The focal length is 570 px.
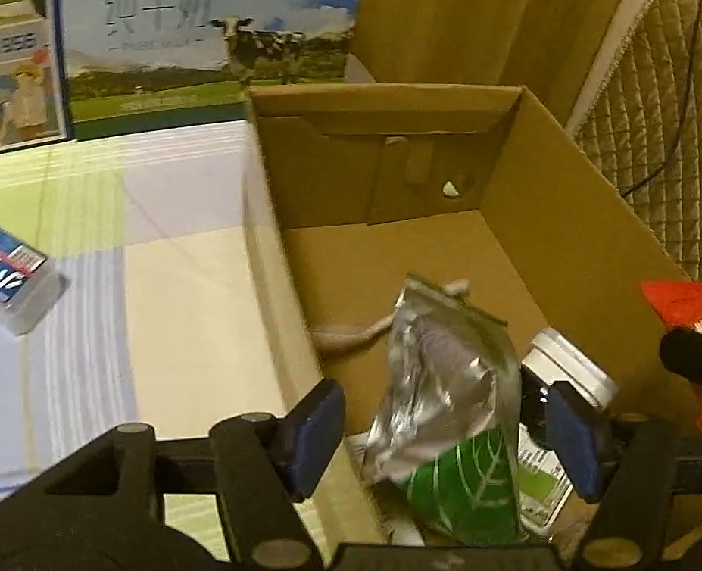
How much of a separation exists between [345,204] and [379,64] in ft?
1.184

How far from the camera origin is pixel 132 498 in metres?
0.074

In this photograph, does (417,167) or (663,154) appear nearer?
(417,167)

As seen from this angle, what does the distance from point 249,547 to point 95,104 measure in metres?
0.496

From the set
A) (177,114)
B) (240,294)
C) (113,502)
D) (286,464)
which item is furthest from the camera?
(177,114)

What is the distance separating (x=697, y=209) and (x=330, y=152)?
55.5cm

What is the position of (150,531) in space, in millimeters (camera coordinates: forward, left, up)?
(65, 27, -32)

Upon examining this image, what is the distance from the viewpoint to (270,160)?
38.7 centimetres

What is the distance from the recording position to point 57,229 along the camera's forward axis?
0.413 meters

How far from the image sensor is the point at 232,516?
73mm

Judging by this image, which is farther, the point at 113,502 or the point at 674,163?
the point at 674,163

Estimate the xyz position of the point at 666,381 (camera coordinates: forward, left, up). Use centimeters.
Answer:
(30.1, -18.9, -6.1)

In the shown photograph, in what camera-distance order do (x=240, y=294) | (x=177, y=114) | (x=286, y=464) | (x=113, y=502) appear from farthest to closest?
(x=177, y=114) → (x=240, y=294) → (x=286, y=464) → (x=113, y=502)

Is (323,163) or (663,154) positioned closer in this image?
(323,163)

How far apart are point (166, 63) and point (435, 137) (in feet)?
0.828

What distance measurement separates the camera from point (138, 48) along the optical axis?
439mm

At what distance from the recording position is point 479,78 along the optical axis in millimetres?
799

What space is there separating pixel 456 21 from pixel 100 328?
60.0 cm

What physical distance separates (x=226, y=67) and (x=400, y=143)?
19.8 centimetres

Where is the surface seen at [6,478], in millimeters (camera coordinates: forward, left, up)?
(283, 214, -116)

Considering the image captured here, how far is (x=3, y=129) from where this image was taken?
0.440 metres

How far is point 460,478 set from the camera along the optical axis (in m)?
0.237

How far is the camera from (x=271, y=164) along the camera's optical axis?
390 millimetres
